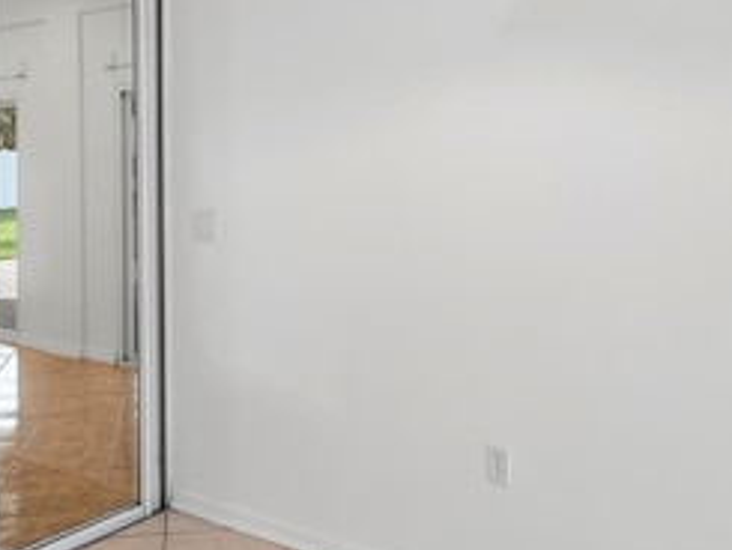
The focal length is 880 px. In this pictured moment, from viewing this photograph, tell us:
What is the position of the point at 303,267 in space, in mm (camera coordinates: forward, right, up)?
(3159, -231, 32)

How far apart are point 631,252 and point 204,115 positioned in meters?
1.67

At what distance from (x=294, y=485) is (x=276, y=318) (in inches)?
23.8

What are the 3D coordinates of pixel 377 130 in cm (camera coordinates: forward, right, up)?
(292, 3, 49)

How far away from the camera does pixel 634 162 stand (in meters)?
2.50

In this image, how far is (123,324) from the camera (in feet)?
11.2

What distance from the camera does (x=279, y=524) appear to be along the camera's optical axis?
131 inches

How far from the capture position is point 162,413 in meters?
3.58

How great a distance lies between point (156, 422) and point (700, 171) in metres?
2.25

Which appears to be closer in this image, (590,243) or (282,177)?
(590,243)

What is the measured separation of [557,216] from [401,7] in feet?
2.77

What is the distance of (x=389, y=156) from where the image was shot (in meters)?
2.91

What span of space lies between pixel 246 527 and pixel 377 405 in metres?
0.79

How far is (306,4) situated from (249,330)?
121 centimetres

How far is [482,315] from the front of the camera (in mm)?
2804

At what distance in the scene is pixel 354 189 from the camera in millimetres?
3003

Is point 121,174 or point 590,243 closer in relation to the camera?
point 590,243

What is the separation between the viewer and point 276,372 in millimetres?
3285

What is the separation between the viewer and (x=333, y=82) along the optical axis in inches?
118

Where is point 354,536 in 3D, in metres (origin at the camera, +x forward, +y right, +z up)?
(3.15, -0.05, -0.89)

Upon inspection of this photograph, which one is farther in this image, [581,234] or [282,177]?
[282,177]
